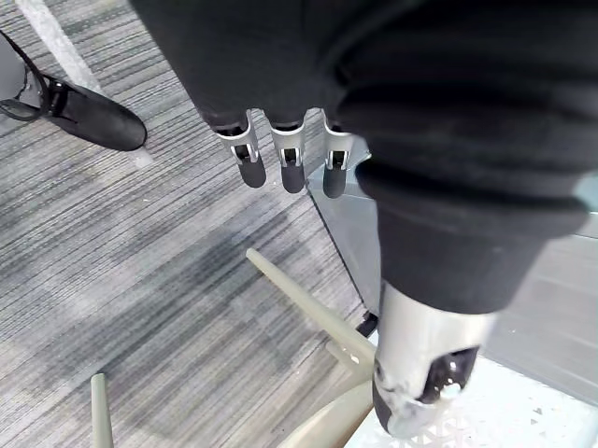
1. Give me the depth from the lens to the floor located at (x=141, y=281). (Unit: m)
Approximately 0.518 metres.
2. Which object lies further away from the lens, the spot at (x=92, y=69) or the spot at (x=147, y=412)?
I think the spot at (x=147, y=412).
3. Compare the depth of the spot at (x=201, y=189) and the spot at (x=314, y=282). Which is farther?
I'd go with the spot at (x=314, y=282).
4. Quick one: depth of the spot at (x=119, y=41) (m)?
That's 0.434 metres.
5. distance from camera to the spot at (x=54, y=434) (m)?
Roughly 0.490 metres.
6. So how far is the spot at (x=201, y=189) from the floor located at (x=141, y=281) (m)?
About 0.201 metres.
